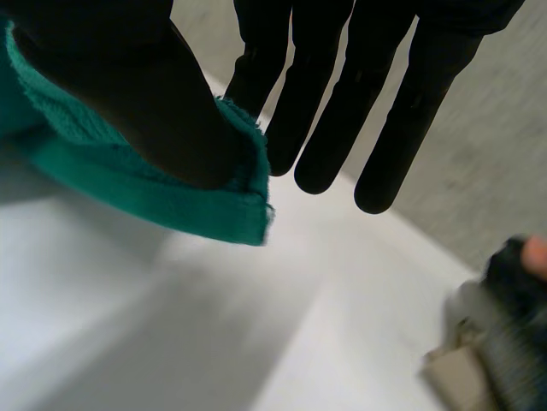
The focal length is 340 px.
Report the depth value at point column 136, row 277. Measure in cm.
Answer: Point column 136, row 277 sits about 20.7 cm away.
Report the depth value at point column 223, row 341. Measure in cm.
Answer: Point column 223, row 341 sits about 20.4 cm away.
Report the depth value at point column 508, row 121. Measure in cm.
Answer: Point column 508, row 121 sits about 55.8 cm away.
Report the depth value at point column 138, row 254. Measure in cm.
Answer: Point column 138, row 254 sits about 22.2 cm away.
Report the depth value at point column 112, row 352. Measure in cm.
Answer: Point column 112, row 352 sits about 16.4 cm away.
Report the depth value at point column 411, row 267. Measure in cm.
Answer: Point column 411, row 267 sits about 46.6 cm away.
